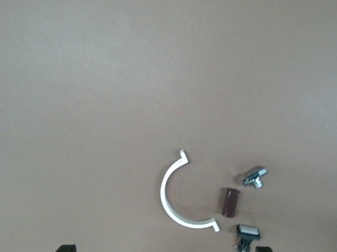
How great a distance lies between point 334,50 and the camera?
0.63m

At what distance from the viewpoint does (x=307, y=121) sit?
2.119 feet

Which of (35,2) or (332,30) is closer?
(332,30)

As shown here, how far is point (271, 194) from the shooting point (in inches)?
26.12

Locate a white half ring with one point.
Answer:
(164,196)

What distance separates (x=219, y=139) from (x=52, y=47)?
0.41 meters

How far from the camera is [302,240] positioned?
0.67 meters

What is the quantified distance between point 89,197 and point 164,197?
0.18 meters

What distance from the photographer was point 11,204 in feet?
2.33

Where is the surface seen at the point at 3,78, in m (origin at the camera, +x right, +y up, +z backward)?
(-0.362, 0.104, -0.689)

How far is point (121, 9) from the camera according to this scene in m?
0.66

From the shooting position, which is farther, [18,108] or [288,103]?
[18,108]

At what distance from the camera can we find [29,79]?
685mm

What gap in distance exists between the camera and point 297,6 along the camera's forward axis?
63.1 centimetres

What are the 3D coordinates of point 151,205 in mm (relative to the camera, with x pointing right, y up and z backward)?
(-39, -184, -686)

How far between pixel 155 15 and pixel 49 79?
0.27 m

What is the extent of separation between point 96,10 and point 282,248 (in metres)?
0.68
